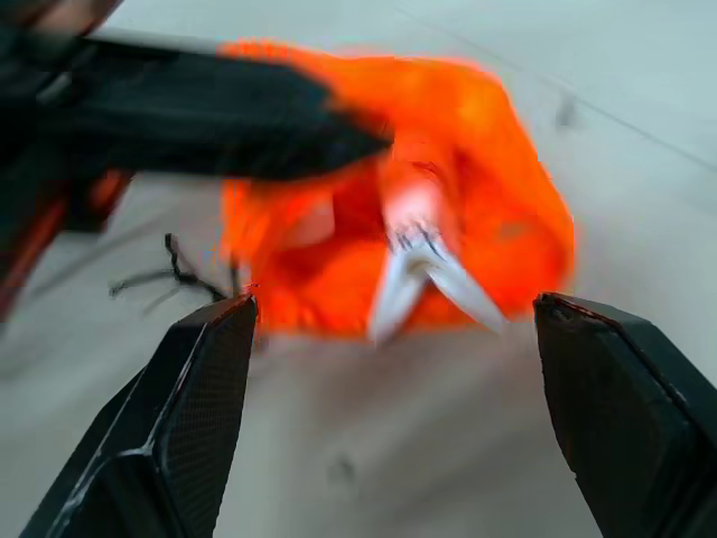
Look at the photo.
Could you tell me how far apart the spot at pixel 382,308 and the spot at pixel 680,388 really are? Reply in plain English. Looks like 7.4 centimetres.
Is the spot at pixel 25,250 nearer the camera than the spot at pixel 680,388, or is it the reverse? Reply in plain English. The spot at pixel 680,388, it seems.
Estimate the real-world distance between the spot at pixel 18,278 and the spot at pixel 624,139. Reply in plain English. Looks like 23.4 centimetres.
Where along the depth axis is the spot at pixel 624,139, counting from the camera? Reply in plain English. Depth: 20.4 centimetres.
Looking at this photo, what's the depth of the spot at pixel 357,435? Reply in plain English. Close to 13.6 centimetres.
